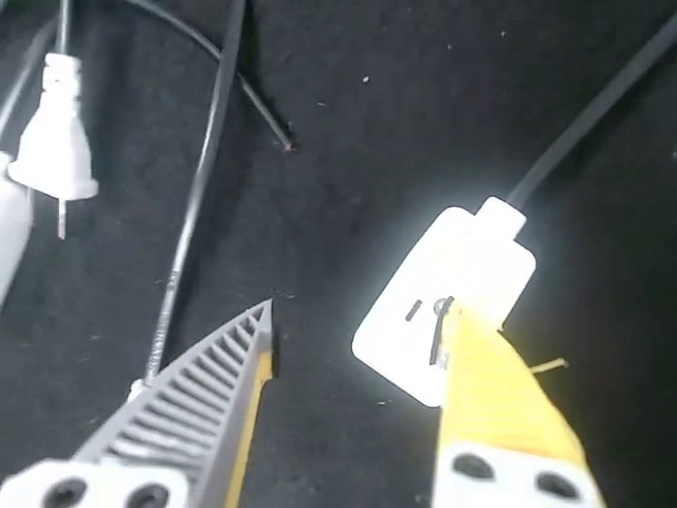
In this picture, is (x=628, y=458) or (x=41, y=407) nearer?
(x=628, y=458)

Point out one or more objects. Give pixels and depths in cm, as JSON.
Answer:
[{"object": "white two-prong plug", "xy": [51, 147], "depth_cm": 14.2}, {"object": "white outlet socket", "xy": [444, 292], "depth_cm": 13.3}]

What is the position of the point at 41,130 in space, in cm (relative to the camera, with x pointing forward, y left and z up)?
(14.2, 8.4, 3.4)

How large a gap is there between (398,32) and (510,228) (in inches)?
2.58

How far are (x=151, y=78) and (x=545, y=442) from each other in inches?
5.66

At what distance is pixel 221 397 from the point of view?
0.094 meters

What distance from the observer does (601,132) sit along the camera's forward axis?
13.6 centimetres

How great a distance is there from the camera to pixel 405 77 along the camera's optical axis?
0.467 feet

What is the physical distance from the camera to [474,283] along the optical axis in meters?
0.132

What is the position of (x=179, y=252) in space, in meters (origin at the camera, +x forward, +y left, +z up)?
(0.152, 0.046, -0.002)

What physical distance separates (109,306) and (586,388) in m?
0.148

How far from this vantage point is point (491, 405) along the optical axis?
91mm

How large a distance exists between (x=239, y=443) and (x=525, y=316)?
90 mm

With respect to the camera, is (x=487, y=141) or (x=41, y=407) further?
(x=41, y=407)

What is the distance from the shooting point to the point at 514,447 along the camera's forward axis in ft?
0.267

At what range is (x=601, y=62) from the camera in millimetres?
135

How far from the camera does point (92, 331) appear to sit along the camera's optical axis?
0.159 meters
